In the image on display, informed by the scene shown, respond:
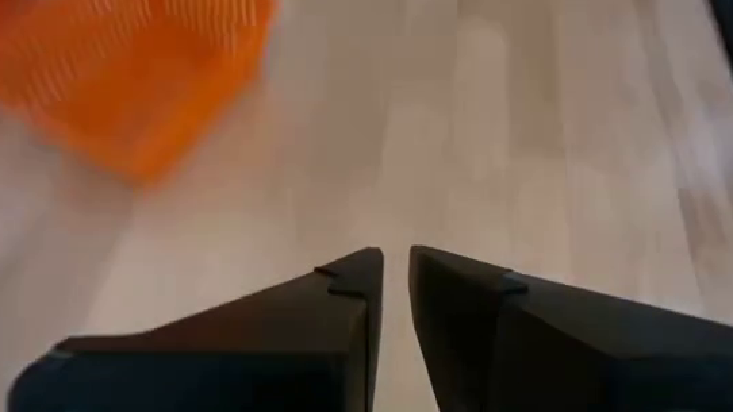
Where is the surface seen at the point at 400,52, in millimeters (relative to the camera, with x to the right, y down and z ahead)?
(26, -116, 329)

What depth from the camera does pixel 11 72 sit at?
0.242 m

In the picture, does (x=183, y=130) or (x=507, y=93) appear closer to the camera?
(x=183, y=130)

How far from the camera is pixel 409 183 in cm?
28.3

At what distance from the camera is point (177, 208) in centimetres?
24.5

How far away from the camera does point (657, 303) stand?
0.288 meters

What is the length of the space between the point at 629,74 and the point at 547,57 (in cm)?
7.8

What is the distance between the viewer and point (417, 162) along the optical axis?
0.291 meters

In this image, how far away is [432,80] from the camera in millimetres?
324

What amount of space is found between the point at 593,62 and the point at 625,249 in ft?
0.545

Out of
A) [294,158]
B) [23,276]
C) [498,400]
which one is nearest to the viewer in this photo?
[498,400]

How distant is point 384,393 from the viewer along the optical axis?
0.225 m

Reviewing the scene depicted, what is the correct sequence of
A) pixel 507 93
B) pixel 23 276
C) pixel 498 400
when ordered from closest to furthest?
pixel 498 400
pixel 23 276
pixel 507 93

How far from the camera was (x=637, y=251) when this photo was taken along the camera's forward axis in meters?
0.303

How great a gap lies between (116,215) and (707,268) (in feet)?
1.260

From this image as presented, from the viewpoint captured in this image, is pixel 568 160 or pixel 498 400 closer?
pixel 498 400

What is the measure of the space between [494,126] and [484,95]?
2.8 cm

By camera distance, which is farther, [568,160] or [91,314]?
[568,160]

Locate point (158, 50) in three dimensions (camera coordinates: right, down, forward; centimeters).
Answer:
(-13.9, -10.4, 28.5)

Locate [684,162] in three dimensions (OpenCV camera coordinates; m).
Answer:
(0.250, -0.034, 0.348)

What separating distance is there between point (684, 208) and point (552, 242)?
4.83 inches

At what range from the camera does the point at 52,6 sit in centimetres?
24.9

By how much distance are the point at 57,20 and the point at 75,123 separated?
65 millimetres
